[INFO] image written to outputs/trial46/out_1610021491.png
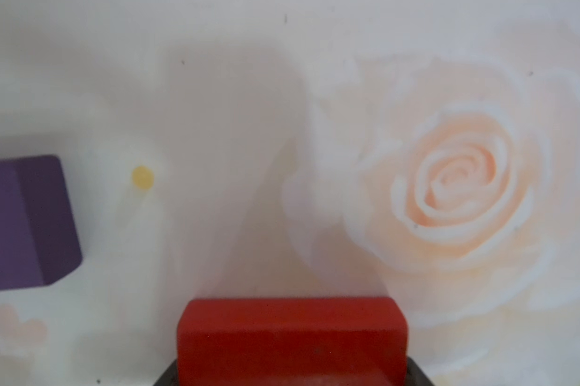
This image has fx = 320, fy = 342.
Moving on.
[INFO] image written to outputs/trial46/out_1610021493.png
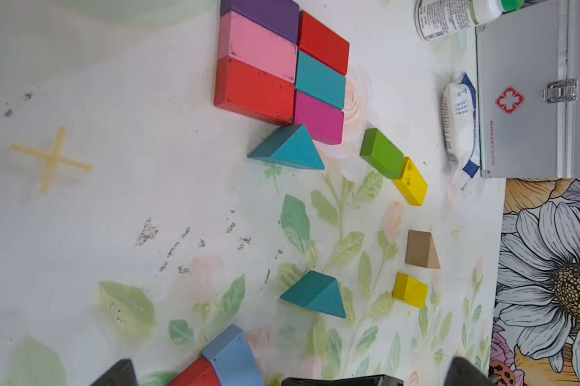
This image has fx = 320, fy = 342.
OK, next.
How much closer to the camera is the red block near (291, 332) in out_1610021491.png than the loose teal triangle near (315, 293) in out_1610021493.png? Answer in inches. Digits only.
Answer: 7.0
